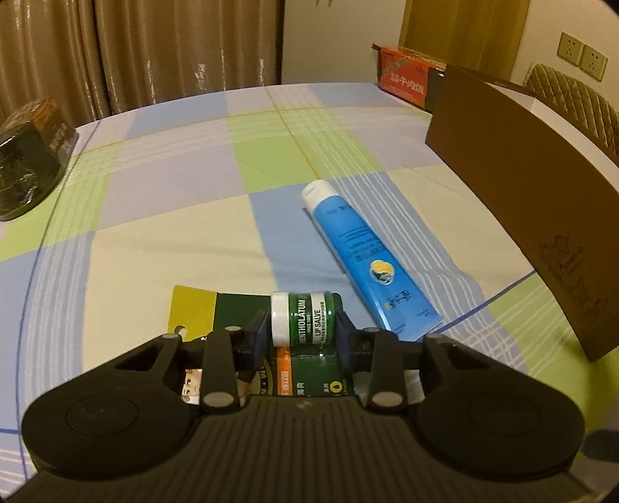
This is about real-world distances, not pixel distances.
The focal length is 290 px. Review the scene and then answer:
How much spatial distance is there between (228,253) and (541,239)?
0.273m

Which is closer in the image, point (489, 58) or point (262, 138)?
point (262, 138)

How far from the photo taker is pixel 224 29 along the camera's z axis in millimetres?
927

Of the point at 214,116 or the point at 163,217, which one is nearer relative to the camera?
the point at 163,217

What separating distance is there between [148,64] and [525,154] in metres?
1.313

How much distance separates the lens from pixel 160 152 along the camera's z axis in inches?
11.16

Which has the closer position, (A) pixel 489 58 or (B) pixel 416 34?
(B) pixel 416 34

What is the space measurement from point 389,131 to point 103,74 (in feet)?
3.955

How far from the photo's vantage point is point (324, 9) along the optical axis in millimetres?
677

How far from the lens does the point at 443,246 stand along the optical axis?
22.0cm

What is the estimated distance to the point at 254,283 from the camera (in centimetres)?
18.7

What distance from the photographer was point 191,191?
0.243m

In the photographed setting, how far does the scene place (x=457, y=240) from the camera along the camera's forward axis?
22.7cm

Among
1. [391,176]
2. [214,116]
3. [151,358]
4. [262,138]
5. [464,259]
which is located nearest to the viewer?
[151,358]

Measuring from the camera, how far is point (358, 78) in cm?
66.4

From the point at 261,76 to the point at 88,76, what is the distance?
787 mm

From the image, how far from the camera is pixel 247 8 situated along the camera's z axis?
2.876 feet

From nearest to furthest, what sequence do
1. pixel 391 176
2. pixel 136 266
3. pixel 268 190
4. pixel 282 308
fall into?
pixel 282 308, pixel 136 266, pixel 268 190, pixel 391 176

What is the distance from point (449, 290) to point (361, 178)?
0.449ft

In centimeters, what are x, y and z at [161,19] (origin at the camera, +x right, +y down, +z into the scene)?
(-58.5, -93.1, 79.5)

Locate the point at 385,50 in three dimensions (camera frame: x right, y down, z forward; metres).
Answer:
(0.138, -0.331, 0.392)

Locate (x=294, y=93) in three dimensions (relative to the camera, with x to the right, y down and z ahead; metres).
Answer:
(-0.014, -0.247, 0.417)

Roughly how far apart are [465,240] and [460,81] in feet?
0.590
